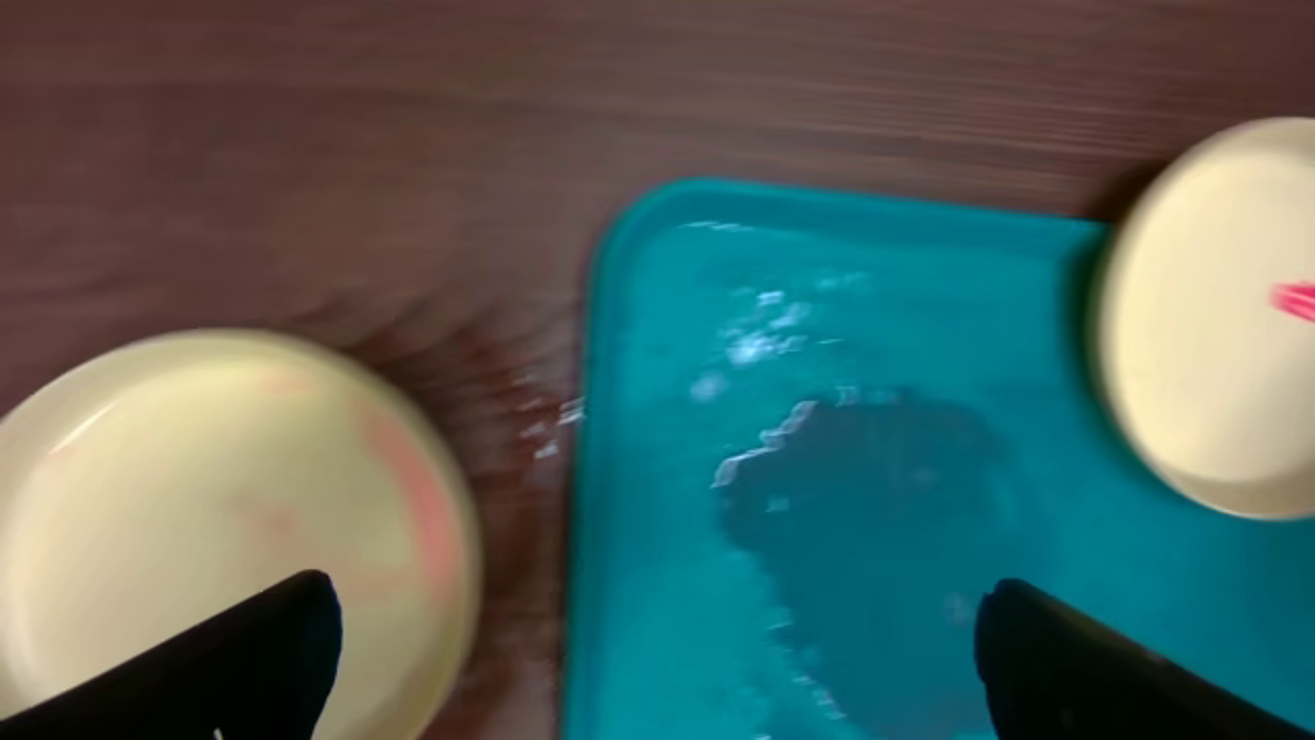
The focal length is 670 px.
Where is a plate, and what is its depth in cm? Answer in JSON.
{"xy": [1207, 297], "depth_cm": 32.3}
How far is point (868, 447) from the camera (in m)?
0.307
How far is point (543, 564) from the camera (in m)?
0.285
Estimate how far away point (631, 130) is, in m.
0.298
